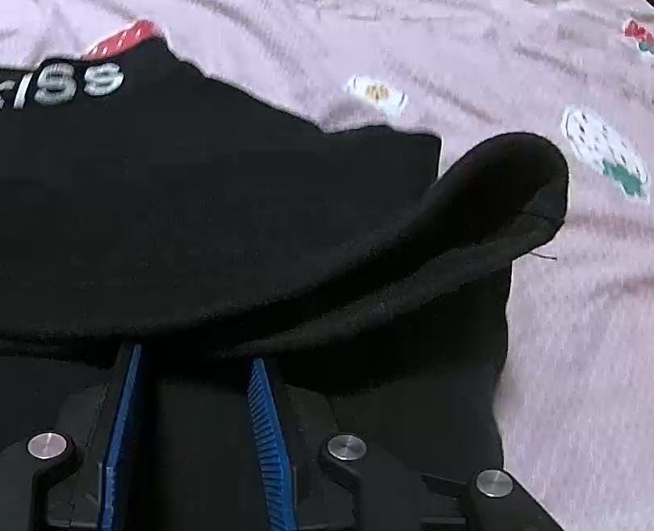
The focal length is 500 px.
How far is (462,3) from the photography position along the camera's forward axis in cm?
33.9

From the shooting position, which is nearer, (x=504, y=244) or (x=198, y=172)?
(x=504, y=244)

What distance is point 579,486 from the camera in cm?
13.9

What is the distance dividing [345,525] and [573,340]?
0.139m

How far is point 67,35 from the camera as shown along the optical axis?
24.5 centimetres

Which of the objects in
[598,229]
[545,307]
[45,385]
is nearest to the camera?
[45,385]

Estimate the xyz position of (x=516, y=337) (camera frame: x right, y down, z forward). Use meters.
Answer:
(0.070, 0.026, 0.171)

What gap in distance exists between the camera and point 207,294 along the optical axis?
0.134m

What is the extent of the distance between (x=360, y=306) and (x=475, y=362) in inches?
1.69

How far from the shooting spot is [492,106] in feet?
0.837

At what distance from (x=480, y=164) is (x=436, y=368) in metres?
0.057

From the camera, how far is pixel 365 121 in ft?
0.738

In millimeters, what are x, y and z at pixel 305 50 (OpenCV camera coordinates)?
(-8, -118, 257)

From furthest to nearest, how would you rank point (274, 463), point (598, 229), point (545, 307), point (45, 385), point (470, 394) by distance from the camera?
point (598, 229) > point (545, 307) > point (470, 394) > point (45, 385) > point (274, 463)

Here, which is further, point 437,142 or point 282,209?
point 437,142

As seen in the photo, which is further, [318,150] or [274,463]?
[318,150]

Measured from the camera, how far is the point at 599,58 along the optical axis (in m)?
0.330

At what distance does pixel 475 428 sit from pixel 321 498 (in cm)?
7.0

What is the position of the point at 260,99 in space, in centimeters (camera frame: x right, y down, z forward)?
(-2.8, -7.5, 21.4)

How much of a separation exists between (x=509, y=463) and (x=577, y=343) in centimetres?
5.7

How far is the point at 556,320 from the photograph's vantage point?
178mm

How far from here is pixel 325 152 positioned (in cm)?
17.9

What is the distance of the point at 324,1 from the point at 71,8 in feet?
0.566
